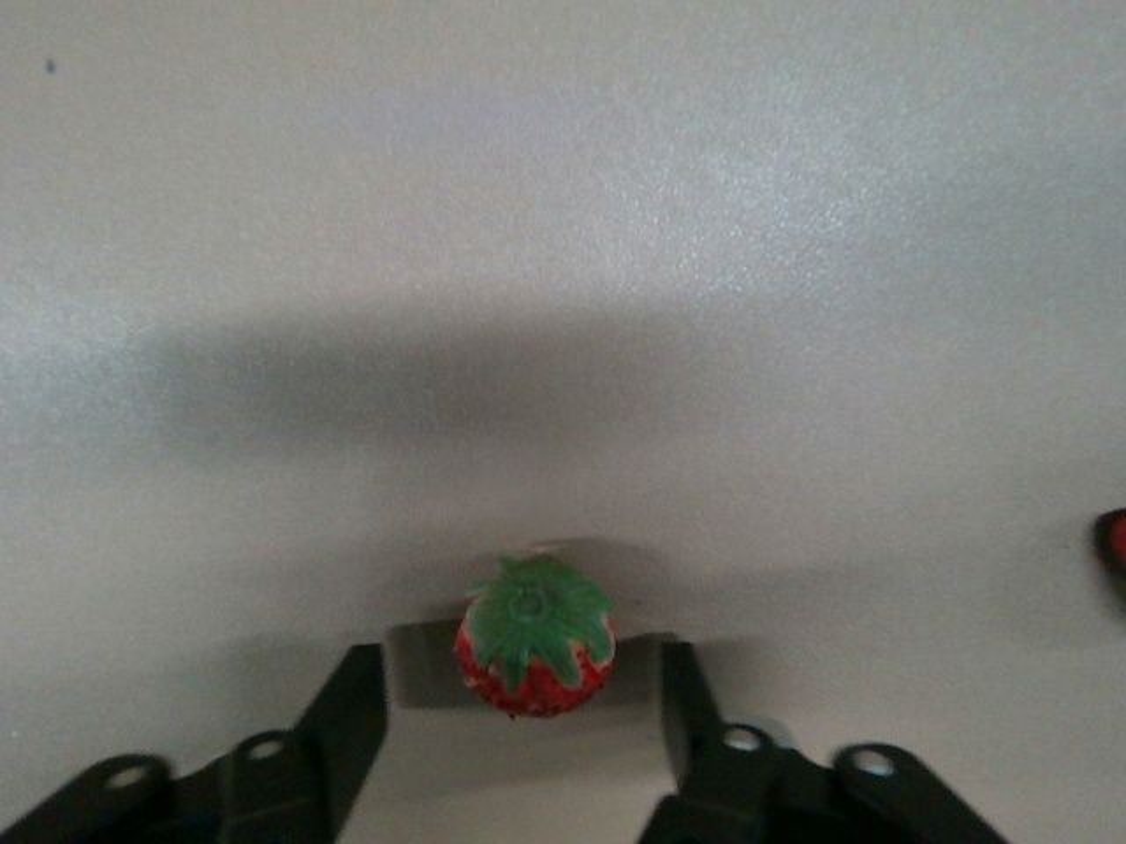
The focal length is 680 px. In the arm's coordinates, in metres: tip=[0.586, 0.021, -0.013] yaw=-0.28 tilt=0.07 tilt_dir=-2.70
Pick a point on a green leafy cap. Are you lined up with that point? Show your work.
Green leafy cap: pixel (537, 647)
Where the gripper would land: (522, 672)
Offset right in the image: about 0.007 m
Offset up in the image: about 0.021 m
Image right, in the arm's axes = (cos(yaw), sin(yaw)) = (cos(-0.28), sin(-0.28)) = (0.961, -0.276)
Image up, in the arm's axes = (-sin(yaw), cos(yaw)) = (0.276, 0.961)
Move = offset right * image right + offset up * image up = 0.007 * (0.961, -0.276) + 0.021 * (0.276, 0.961) = (0.013, 0.018) m
New position = tip + move = (0.586, 0.021) + (0.013, 0.018) = (0.599, 0.039) m
Length of the move = sqrt(0.013^2 + 0.018^2) = 0.022 m
Lined up (within 0.02 m)? 0.022 >= 0.02, so no
